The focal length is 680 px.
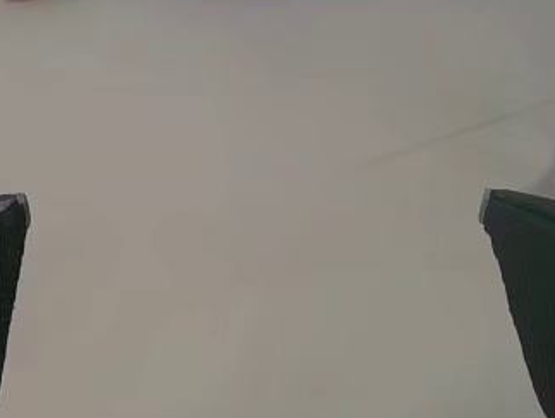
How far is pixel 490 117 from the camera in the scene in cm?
40.1

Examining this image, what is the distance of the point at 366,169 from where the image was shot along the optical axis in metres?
0.342

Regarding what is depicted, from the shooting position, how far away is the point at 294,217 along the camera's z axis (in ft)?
0.996

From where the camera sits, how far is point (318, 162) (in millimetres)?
344

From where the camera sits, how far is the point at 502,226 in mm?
104

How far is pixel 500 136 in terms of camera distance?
1.262ft

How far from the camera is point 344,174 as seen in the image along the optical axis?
1.106ft

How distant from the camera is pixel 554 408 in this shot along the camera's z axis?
9.0 cm
